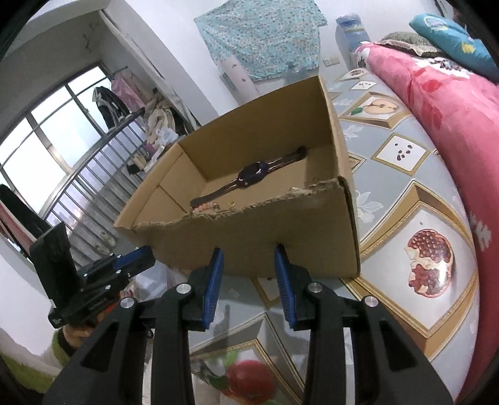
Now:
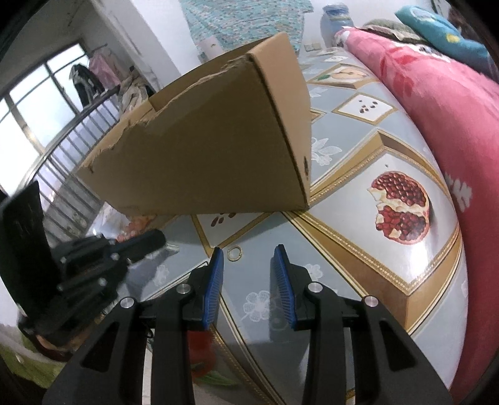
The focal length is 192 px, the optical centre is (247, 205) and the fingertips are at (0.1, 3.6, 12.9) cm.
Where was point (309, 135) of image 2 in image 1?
[354, 190]
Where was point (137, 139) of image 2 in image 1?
[199, 226]
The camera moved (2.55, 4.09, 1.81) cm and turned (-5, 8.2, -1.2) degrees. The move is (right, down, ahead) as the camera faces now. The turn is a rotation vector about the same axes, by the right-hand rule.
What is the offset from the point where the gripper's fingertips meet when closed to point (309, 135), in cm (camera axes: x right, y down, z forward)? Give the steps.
Same point in image 1: (354, 190)
Lens distortion: too large to triangulate
Depth ≈ 17.8 cm
Right of the camera ≈ 6.3 cm
Down from the camera ≈ -7.1 cm
From the fingertips = (right, down, depth) − fingertips = (6.3, -7.1, 17.8) − (0.1, 3.6, 12.9) = (6.2, -10.7, 4.9) cm
Between the fingers? no
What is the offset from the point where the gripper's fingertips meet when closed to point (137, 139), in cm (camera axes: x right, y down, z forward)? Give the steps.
Same point in image 1: (199, 226)
Lens distortion: too large to triangulate
Depth ≈ 11.2 cm
Right of the camera ≈ -7.7 cm
Down from the camera ≈ -4.6 cm
From the fingertips = (right, down, depth) − fingertips = (-7.7, -4.6, 11.2) − (0.1, 3.6, 12.9) = (-7.8, -8.2, -1.7) cm
Between the fingers? no
